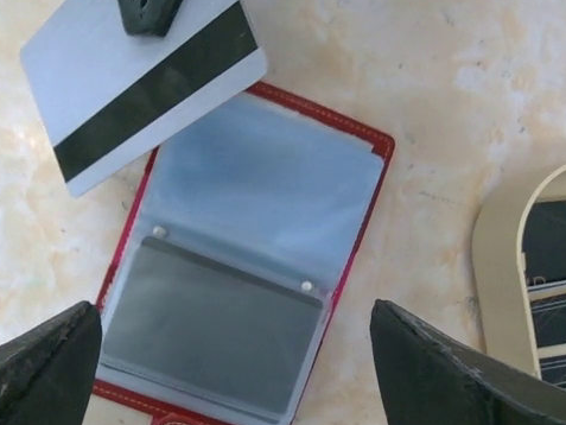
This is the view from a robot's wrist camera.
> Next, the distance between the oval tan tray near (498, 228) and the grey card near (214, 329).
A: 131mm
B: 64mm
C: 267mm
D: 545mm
A
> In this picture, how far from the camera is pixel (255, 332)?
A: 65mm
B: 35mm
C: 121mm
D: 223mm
D
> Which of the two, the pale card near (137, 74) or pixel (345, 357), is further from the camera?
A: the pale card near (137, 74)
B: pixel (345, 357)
B
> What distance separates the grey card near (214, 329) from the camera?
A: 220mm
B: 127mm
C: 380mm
A
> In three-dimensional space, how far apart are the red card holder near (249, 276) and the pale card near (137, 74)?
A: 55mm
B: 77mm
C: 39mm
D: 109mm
D
